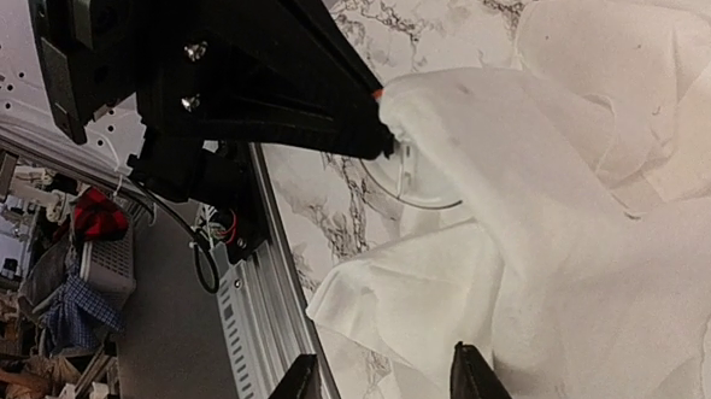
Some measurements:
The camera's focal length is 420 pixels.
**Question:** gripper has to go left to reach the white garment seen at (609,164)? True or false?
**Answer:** False

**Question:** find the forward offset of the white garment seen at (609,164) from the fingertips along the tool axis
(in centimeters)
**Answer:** 9.3 centimeters

